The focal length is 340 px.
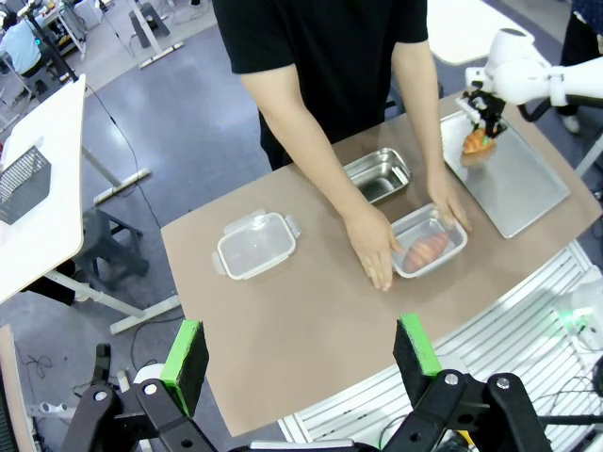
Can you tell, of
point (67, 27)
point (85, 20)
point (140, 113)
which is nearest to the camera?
point (140, 113)

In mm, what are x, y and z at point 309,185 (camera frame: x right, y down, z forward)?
(22, -122, 913)

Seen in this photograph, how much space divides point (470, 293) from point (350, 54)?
24.32 inches

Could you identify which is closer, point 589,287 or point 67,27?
point 589,287

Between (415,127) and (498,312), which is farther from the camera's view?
(498,312)

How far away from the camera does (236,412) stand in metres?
0.692

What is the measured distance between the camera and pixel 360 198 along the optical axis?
70.2 centimetres

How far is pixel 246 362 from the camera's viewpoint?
0.740 meters

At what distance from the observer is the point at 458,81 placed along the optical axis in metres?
2.192

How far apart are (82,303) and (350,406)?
1.923m

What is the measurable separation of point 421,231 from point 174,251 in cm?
65.0

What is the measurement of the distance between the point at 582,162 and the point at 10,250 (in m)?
2.997

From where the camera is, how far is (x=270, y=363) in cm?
73.0

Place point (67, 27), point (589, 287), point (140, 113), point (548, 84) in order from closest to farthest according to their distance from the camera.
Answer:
point (548, 84) → point (589, 287) → point (140, 113) → point (67, 27)

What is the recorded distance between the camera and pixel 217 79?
8.452 ft

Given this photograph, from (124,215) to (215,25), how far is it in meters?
2.263

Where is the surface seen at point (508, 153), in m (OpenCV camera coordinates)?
(0.614, -0.232, 0.868)

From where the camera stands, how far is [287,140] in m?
0.695

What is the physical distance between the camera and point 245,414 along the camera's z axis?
0.688 m

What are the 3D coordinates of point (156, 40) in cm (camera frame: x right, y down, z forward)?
(-159.4, -210.0, 313.0)

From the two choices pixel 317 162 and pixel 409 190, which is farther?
pixel 409 190

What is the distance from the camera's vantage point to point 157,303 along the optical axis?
5.989 ft

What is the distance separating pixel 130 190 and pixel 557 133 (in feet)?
10.129
